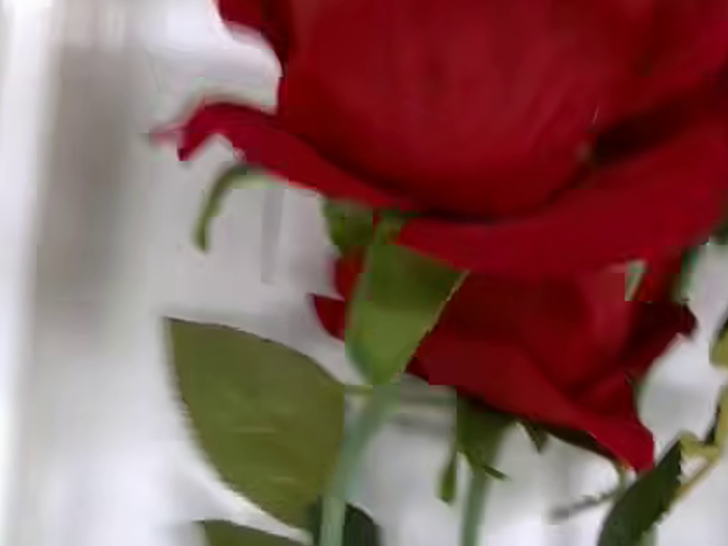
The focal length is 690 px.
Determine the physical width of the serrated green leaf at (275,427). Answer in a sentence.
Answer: The breadth of the serrated green leaf at (275,427) is about 4.7 centimeters.
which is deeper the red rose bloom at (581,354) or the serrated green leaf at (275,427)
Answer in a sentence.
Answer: Of the pair the red rose bloom at (581,354) and the serrated green leaf at (275,427), the one farther out is the serrated green leaf.
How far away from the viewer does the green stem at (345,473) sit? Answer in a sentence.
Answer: The distance from the camera to the green stem at (345,473) comes out to 17.5 centimeters.
